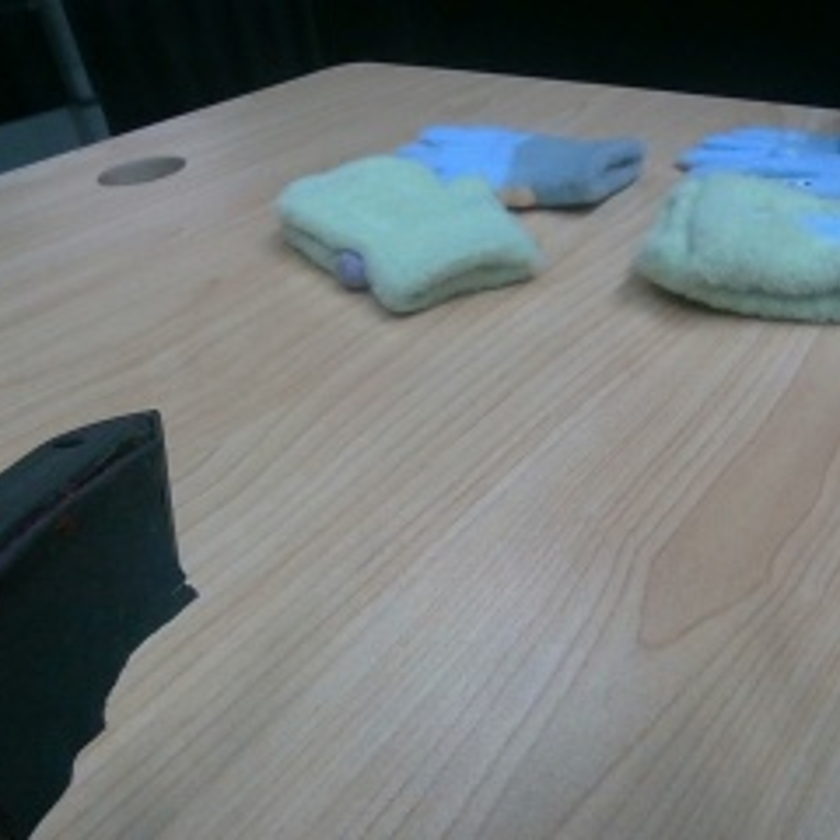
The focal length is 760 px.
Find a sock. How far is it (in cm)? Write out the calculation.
Position in the image: (418, 236)
Edges: (309, 258), (498, 204)
Apparent size = sqrt((498 - 309)^2 + (258 - 204)^2) = 197 px
Real size ≈ 7.6 cm
Distance = focal length * real size / apparent size = 760 * 7.6 / 197 = 29.3 cm
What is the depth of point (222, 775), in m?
0.135
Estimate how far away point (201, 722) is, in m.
0.144
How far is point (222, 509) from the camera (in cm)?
19.3
